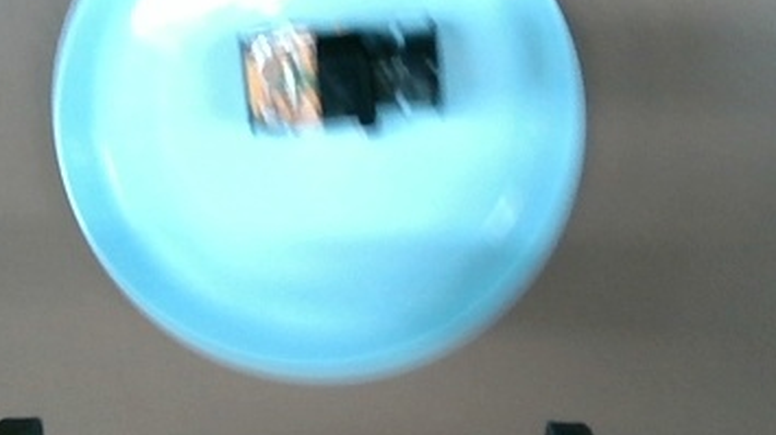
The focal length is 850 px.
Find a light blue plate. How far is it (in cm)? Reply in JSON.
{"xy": [337, 250], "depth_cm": 31.8}
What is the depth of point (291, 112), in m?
0.293
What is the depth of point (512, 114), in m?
0.305
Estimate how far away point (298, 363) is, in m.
0.315
